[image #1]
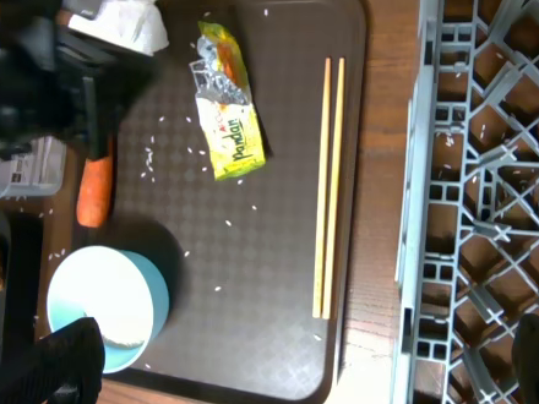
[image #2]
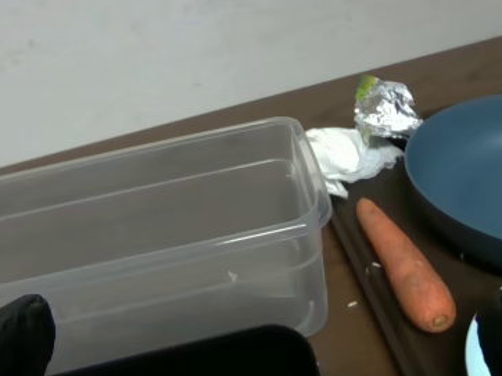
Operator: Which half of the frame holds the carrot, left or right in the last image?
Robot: right
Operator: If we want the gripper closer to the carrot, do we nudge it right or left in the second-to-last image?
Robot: left
